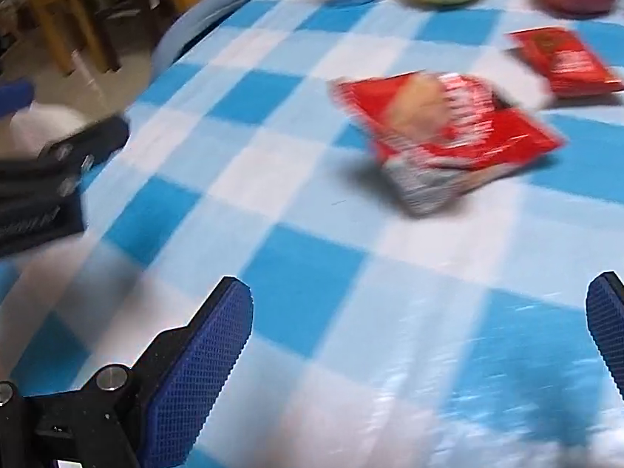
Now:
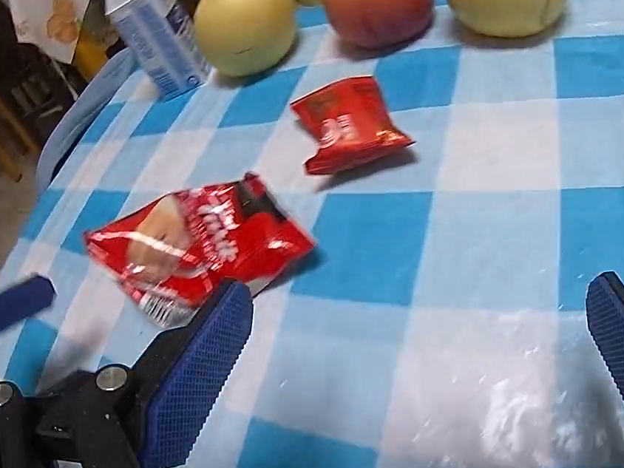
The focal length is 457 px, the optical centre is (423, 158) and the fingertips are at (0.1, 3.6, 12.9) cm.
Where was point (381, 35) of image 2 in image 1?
[583, 1]
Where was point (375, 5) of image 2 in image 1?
out of view
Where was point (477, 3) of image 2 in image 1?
out of view
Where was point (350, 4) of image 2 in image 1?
out of view
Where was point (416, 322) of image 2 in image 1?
out of view
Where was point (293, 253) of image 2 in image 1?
[544, 148]
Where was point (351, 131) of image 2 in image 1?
[585, 65]
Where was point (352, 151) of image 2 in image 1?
[583, 81]
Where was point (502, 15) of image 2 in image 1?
out of view
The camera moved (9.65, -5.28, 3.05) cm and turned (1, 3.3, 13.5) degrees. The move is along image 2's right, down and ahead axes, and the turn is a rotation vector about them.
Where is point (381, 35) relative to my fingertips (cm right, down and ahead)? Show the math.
Match in image 1: (583, 1)
Lens distortion: too large to triangulate
Estimated depth: about 27.9 cm
Right of the camera: about -2.7 cm
Down from the camera: about -7.8 cm
Offset = (right, down, depth) - fingertips = (-2.7, -7.8, 27.9) - (0.1, 3.6, 12.9) = (-2.8, -11.4, 15.0) cm
Between the fingers? no
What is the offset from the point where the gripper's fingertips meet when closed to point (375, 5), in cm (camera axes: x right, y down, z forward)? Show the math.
Match in image 1: out of view, so can't triangulate
Estimated depth: about 26.6 cm
Right of the camera: about -2.9 cm
Down from the camera: about -9.3 cm
Offset = (right, down, depth) - fingertips = (-2.9, -9.3, 26.6) - (0.1, 3.6, 12.9) = (-3.0, -12.9, 13.7) cm
Between the fingers? no
